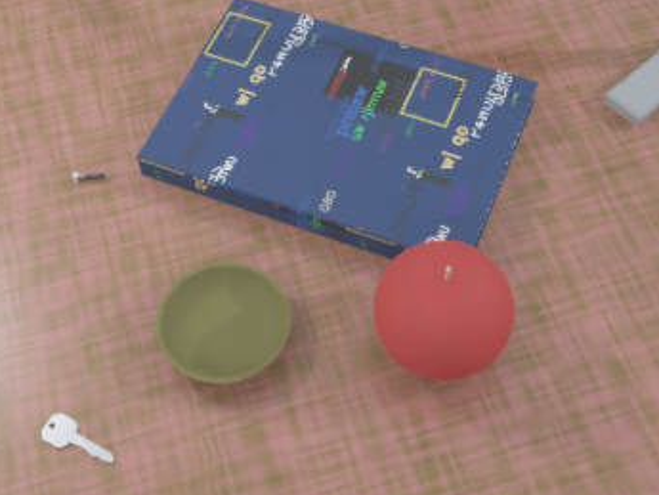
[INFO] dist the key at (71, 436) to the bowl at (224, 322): 0.11 m
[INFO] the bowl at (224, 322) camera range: 0.68 m
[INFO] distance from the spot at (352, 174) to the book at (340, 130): 0.04 m
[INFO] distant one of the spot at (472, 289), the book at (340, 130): The book at (340, 130)
